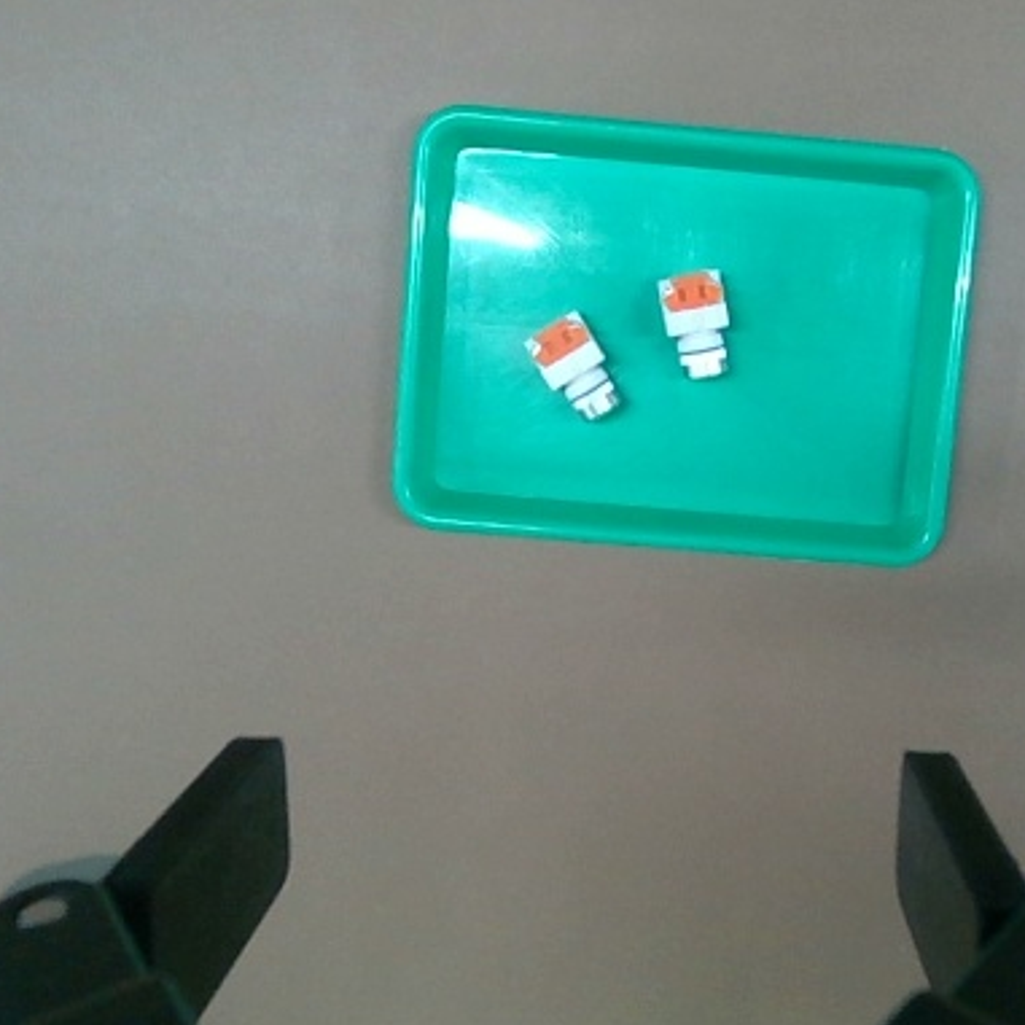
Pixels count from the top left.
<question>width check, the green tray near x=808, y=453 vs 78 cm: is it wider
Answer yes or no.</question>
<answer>No.</answer>
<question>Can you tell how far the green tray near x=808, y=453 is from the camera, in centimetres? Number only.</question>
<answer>66.1</answer>
